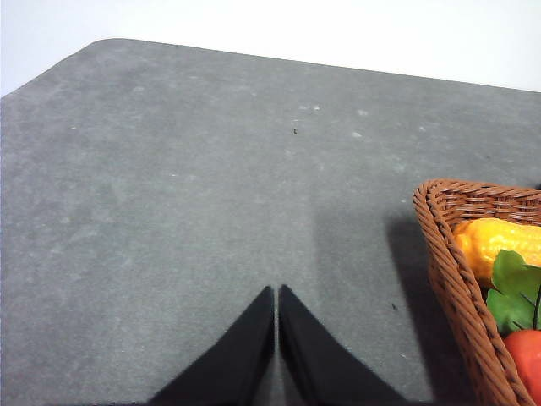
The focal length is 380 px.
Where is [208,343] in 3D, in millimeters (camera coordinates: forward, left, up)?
(234, 44, -86)

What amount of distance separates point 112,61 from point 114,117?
0.675 ft

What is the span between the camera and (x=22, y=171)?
0.346 meters

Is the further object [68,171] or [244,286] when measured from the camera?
[68,171]

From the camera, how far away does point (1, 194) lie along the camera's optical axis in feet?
1.043

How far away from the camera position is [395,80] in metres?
0.694

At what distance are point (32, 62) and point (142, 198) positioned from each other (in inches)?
22.36

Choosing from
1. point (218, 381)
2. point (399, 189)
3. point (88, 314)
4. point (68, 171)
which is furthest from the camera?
point (399, 189)

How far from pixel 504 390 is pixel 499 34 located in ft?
2.298

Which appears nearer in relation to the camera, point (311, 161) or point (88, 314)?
point (88, 314)

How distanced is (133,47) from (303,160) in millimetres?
431

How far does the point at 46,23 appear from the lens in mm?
681

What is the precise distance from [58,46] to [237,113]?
43.8 centimetres

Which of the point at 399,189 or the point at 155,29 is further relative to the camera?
the point at 155,29

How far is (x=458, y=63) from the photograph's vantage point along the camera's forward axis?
2.330 ft

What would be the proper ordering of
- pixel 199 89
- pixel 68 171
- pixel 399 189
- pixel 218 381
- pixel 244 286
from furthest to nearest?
pixel 199 89
pixel 399 189
pixel 68 171
pixel 244 286
pixel 218 381

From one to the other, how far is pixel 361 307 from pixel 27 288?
222 mm

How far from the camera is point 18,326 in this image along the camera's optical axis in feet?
0.742

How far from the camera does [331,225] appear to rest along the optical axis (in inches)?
13.42

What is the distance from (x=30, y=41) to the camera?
695 mm

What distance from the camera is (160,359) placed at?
0.730 ft

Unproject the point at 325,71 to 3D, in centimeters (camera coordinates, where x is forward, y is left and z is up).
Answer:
(68.9, -8.0, 23.5)

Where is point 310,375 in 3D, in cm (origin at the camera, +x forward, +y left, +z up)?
(7.6, -0.6, -3.4)
